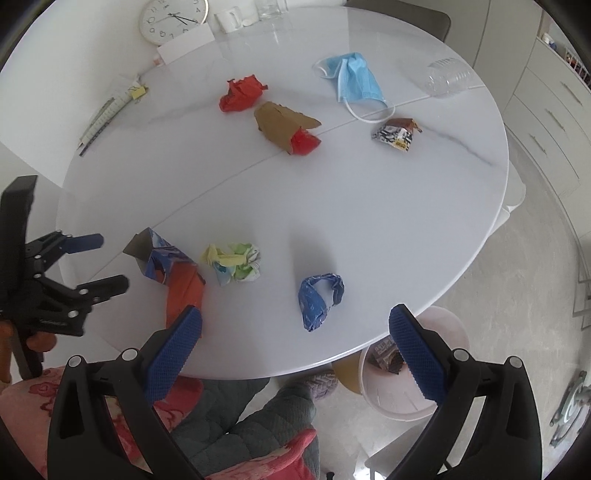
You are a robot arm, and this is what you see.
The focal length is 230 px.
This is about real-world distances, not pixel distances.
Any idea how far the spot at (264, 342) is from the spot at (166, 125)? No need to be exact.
43 cm
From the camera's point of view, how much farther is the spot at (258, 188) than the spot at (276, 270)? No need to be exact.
3 cm
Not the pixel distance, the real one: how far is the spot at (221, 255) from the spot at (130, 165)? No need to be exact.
34 cm
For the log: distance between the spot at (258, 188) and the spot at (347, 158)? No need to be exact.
11 cm
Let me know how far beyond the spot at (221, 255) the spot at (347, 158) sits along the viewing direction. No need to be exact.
6 cm
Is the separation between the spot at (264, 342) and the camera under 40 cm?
Yes
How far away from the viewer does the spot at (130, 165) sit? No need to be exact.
34 cm
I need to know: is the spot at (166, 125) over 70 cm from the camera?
No
